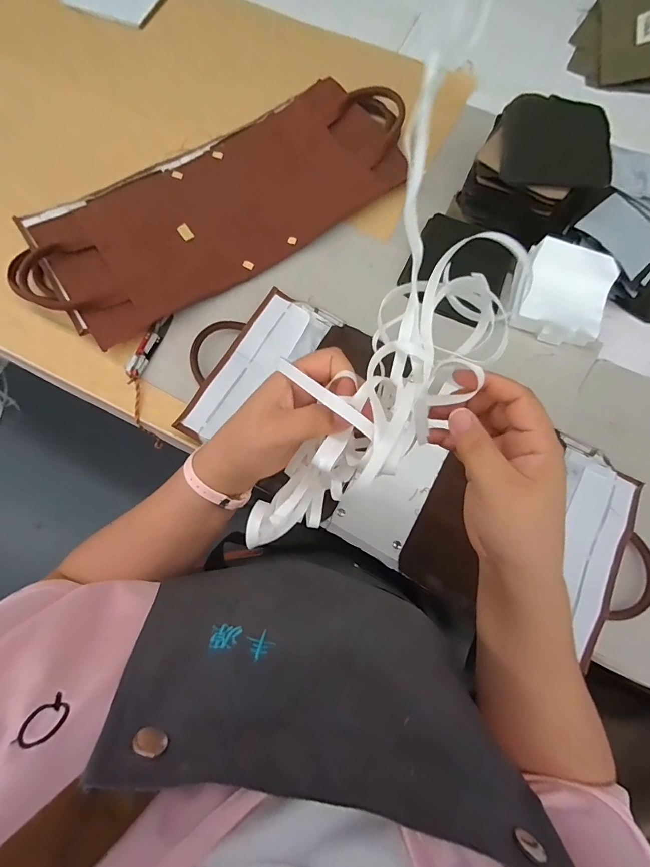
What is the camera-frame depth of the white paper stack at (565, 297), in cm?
54.6
